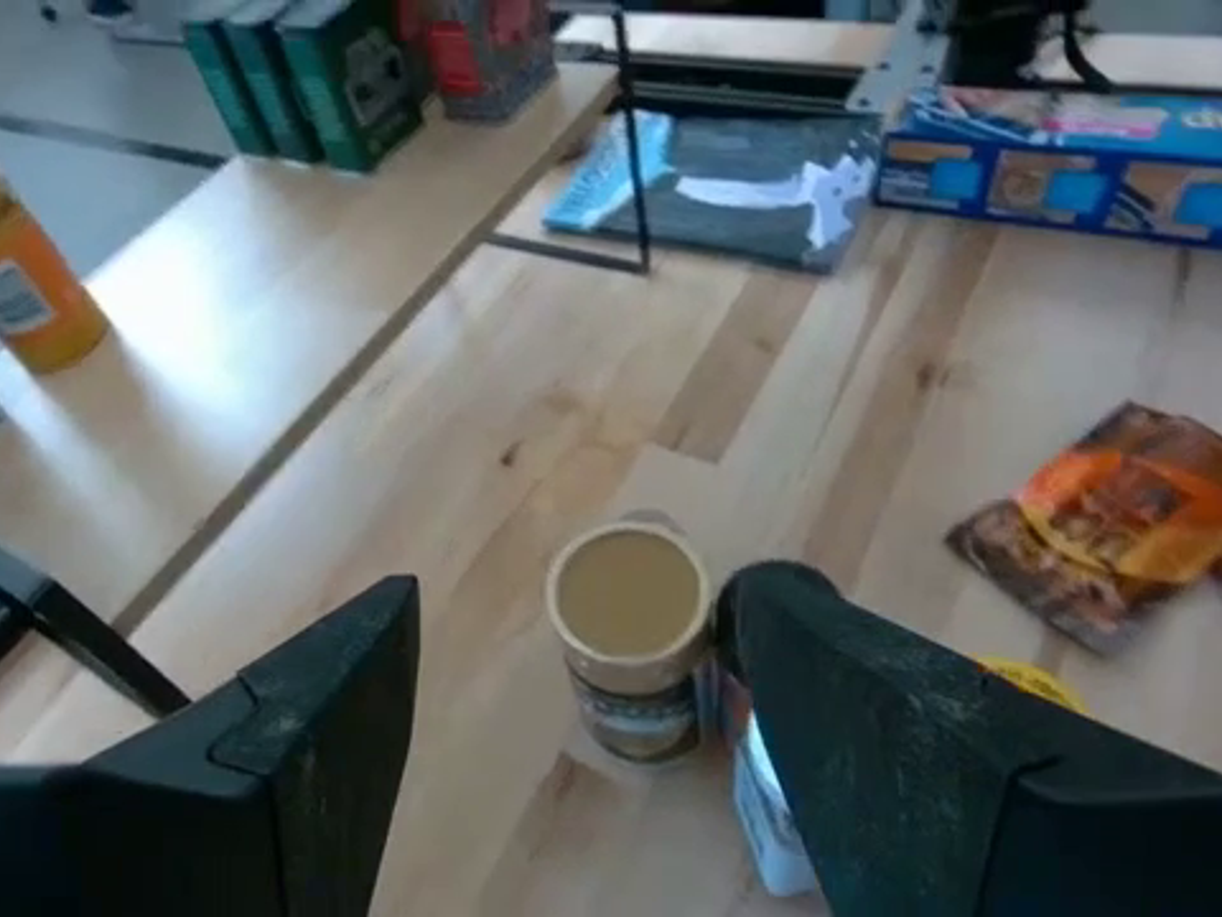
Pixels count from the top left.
Compute the real length of the orange-brown packet at <1126, 518>. In centimetres, please. Tell me briefly.
That's around 12.2 centimeters.

